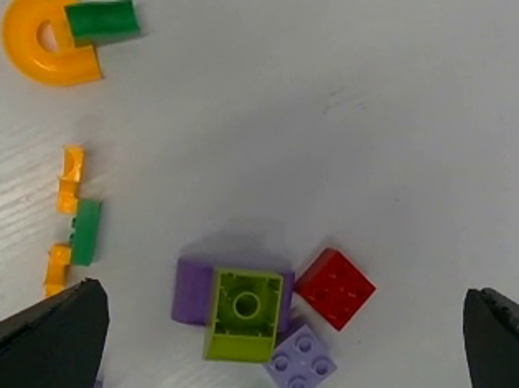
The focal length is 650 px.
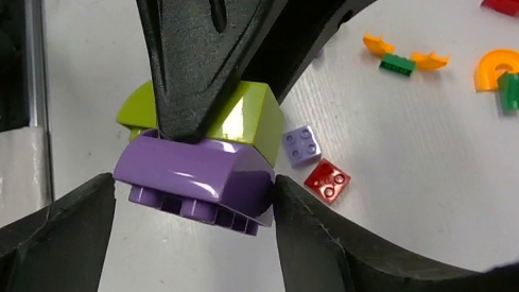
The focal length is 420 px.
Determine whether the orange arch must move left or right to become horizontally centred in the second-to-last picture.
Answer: right
